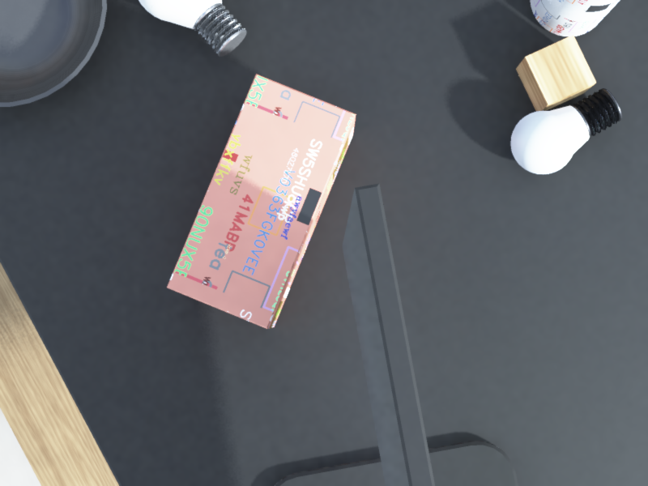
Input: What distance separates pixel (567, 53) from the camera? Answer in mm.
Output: 701
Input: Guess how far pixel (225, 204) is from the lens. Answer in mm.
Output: 652
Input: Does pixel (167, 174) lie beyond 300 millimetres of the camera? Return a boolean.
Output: true
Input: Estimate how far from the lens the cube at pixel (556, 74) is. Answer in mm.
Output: 700
